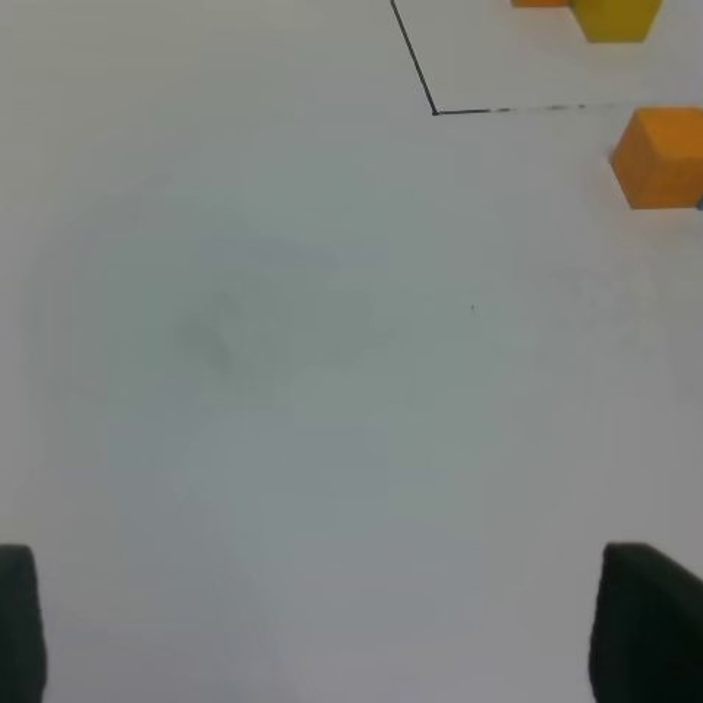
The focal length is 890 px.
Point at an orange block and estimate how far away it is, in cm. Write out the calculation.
Pixel: (670, 157)
Edge pixels: (667, 109), (671, 207)
Size in the image = sqrt((671 - 667)^2 + (207 - 109)^2) = 98 px
Physical size: about 5.2 cm
Depth = focal length * physical size / size in the image = 890 * 5.2 / 98 = 47.2 cm
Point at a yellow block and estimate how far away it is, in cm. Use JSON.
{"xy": [624, 22], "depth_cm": 57.9}
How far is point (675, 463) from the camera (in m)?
0.40
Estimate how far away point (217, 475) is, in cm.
37.2
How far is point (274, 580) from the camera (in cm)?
34.7
